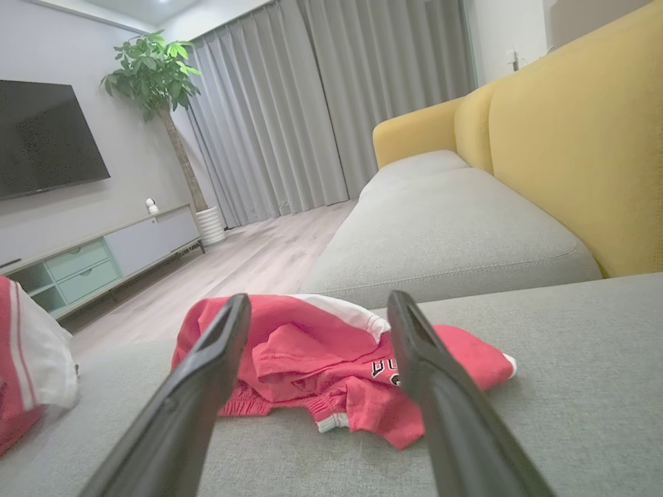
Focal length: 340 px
- Is the surface at (174, 164) more in the foreground than the surface at (291, 282)? (yes/no)
- no
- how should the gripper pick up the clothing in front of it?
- pinch a raised fold and lift gently
- Could you work out the distance between the surface at (59, 404) and the yellow backrest at (632, 137)?
- ~0.85 meters
- From the camera's point of view, is the yellow backrest at (632, 137) or the surface at (12, 20) farther away?
- the surface at (12, 20)
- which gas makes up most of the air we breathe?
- nitrogen
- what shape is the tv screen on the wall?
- a flat rectangle
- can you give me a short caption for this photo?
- a gripper reaches toward a crumpled red and white garment on a grey sofa in a living room.
